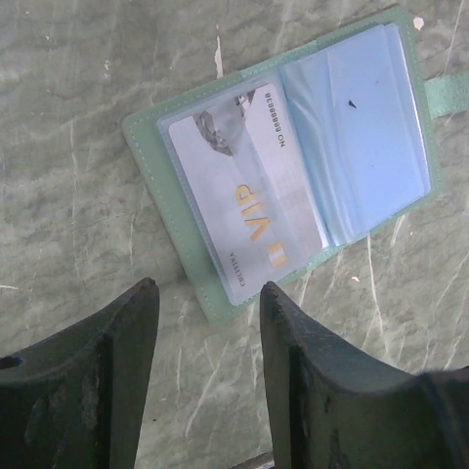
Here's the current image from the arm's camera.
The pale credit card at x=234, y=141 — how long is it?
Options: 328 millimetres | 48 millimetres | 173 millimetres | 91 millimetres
91 millimetres
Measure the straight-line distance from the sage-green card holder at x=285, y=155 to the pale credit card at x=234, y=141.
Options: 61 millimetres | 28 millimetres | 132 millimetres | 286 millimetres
28 millimetres
